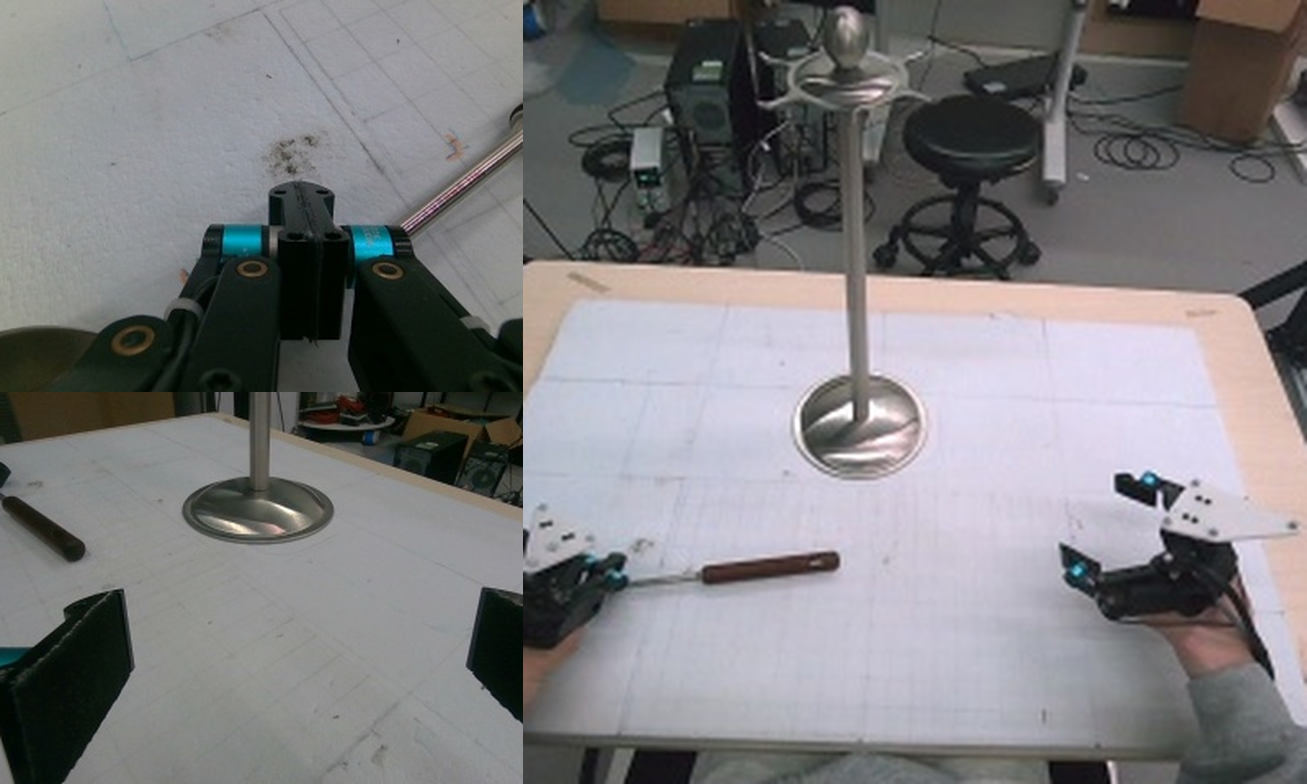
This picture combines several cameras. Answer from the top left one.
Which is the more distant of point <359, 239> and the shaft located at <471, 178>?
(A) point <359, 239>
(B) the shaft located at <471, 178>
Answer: (B) the shaft located at <471, 178>
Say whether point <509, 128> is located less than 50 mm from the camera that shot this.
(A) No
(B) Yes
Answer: (A) No
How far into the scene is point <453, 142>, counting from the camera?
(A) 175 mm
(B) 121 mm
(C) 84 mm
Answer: (B) 121 mm
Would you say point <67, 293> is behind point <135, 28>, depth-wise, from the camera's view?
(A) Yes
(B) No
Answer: (B) No
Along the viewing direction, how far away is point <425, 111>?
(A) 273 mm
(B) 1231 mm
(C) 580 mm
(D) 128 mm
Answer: (D) 128 mm
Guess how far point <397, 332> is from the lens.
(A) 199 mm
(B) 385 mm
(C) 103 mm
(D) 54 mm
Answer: (D) 54 mm
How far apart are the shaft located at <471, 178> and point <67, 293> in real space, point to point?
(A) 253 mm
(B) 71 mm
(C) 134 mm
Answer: (C) 134 mm
